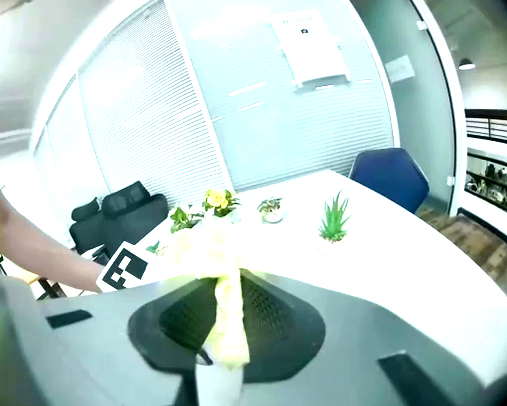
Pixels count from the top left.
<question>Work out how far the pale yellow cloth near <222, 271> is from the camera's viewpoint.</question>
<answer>3.9 inches</answer>
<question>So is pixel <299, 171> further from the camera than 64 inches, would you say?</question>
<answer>no</answer>
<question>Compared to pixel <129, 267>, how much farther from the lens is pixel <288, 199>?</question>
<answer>18.9 inches</answer>
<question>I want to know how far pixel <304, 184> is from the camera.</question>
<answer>28.2 inches</answer>
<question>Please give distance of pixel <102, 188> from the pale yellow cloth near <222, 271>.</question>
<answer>64.4 inches</answer>
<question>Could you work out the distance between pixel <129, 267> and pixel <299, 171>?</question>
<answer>35.1 inches</answer>
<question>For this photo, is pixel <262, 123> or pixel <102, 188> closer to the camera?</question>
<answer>pixel <262, 123></answer>
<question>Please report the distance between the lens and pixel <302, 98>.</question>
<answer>28.5 inches</answer>
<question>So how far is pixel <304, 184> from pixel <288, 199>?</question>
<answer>6.0 inches</answer>
